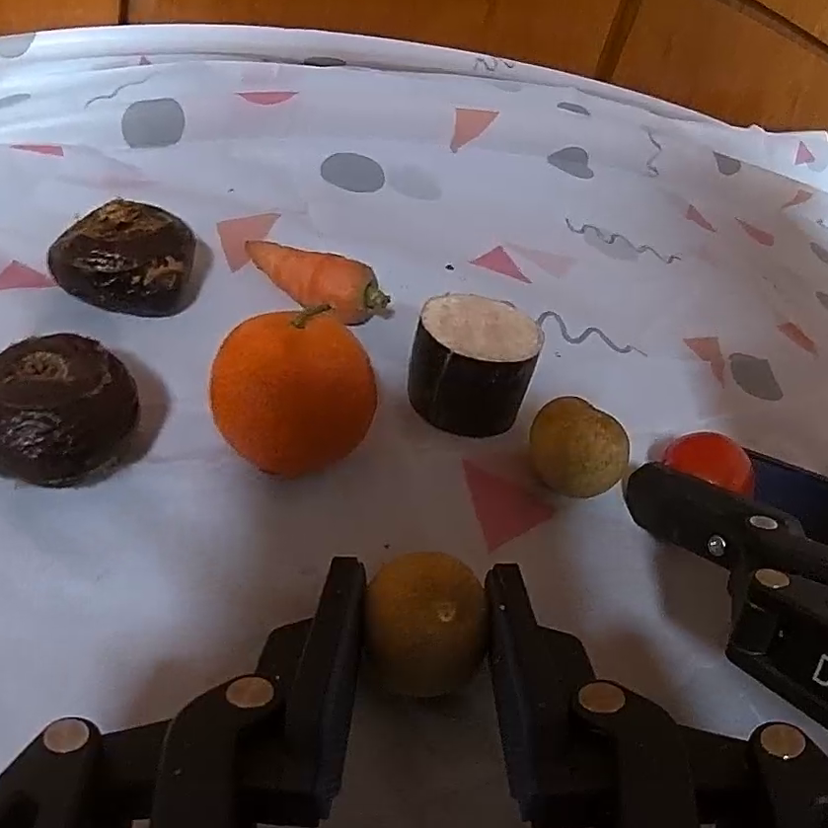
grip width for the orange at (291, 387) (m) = 0.038
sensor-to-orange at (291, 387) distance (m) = 0.128
